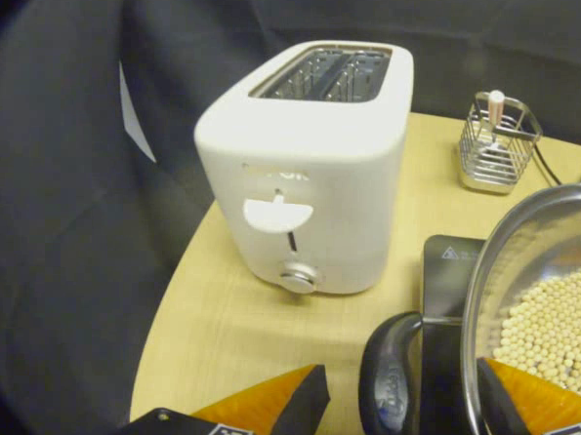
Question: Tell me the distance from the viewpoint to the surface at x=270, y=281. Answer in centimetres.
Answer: Approximately 26.9 cm.

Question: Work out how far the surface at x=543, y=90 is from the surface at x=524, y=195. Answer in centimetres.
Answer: ~25.0 cm

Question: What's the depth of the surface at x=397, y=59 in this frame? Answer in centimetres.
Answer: Estimated at 23.1 cm.

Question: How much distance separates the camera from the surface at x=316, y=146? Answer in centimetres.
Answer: Somewhere near 14.7 cm.

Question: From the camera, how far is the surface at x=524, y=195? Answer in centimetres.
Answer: The surface at x=524, y=195 sits about 31.6 cm away.

